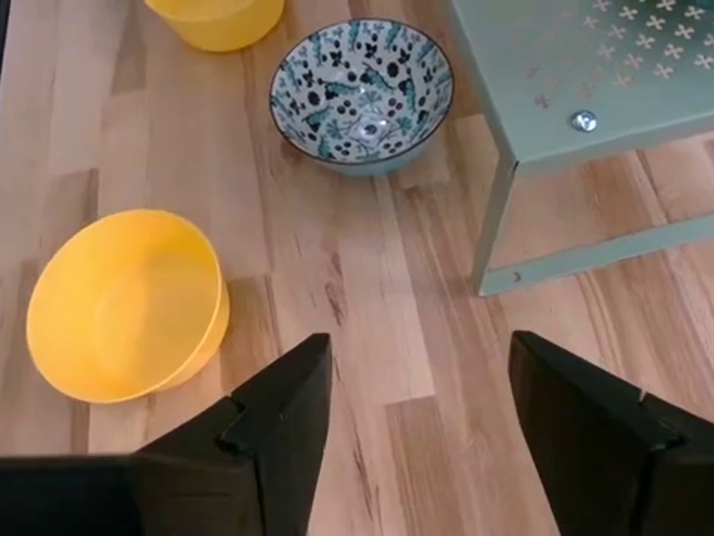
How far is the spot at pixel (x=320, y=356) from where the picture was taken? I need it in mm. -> Looks like 92 millimeters.
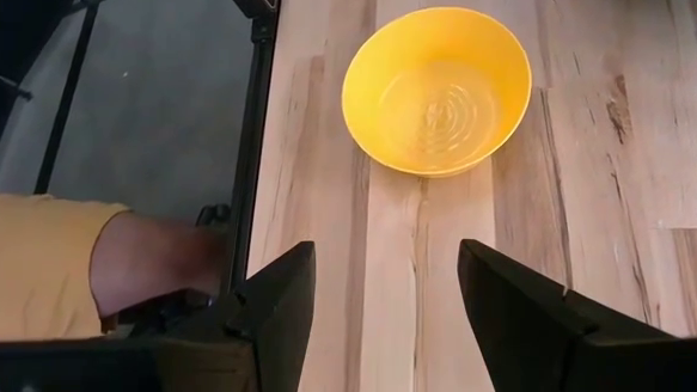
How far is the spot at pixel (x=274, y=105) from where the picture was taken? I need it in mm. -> Looks like 338 millimeters.
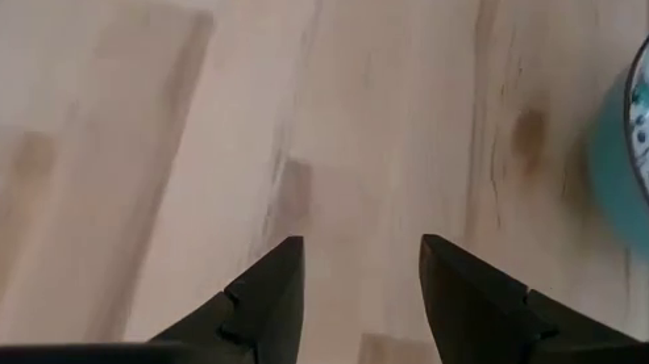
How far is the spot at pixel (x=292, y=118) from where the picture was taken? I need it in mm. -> Looks like 186 millimeters.
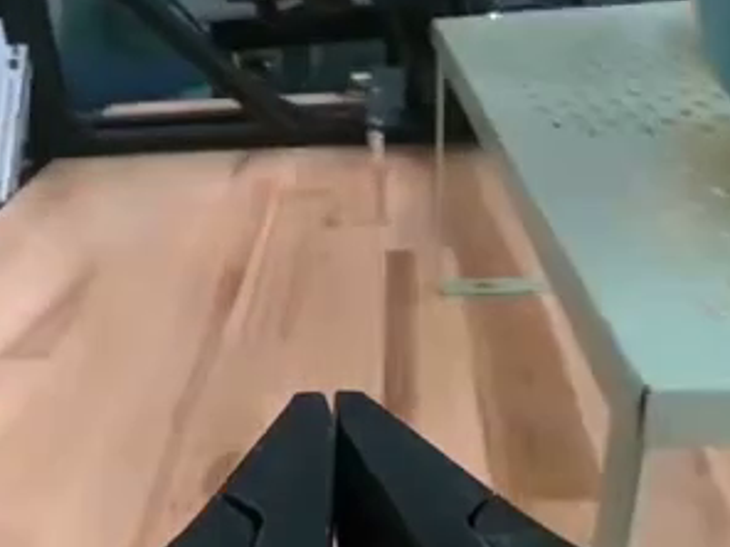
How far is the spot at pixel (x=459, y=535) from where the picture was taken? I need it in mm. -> Looks like 67 millimeters.
